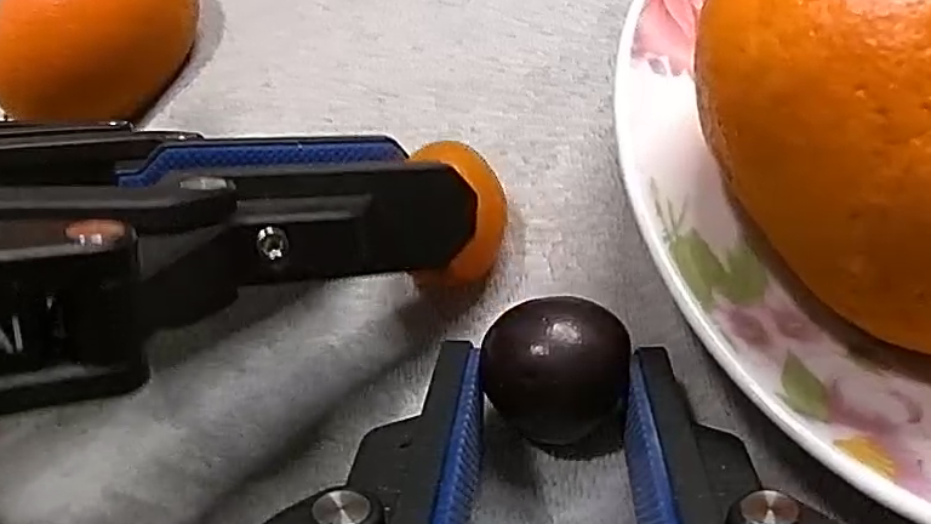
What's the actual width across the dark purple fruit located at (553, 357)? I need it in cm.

2.3 cm wide.

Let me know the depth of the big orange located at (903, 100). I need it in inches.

Close to 3.0 in.

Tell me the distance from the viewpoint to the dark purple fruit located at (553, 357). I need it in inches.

Depth: 4.4 in.

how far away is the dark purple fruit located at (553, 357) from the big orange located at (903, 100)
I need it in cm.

approx 6.3 cm

